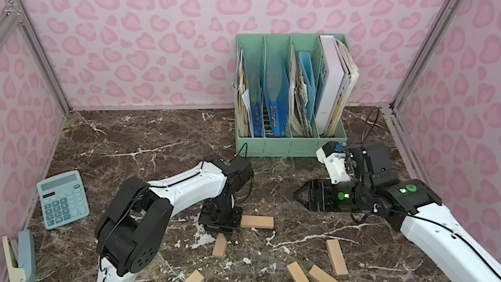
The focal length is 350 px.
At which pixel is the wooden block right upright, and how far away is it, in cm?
(337, 257), 88.4 cm
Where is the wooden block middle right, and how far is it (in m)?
(299, 275), 0.853 m
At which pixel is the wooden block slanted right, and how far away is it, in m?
(319, 275), 0.852 m
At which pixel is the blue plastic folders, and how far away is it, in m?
(272, 109), 1.203 m
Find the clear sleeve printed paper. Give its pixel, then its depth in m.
(245, 46), 1.066 m
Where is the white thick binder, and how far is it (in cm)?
(330, 115), 106.3 cm
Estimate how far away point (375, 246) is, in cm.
90.9
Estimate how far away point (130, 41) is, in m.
1.075
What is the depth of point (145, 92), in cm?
122.6
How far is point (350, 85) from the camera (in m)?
0.965
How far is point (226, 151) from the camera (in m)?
1.114
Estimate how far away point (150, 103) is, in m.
1.271
